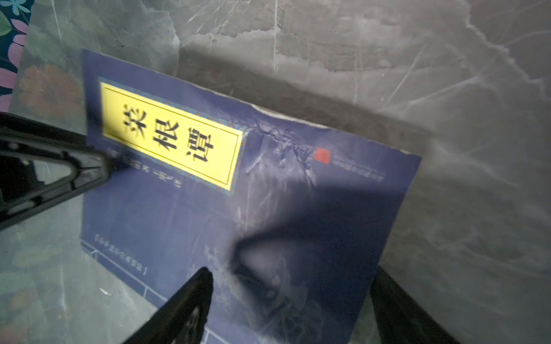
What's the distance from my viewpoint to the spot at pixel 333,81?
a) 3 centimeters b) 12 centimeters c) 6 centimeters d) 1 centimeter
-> b)
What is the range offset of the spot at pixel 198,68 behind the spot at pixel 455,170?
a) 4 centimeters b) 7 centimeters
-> b)
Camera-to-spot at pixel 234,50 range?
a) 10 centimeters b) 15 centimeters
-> b)
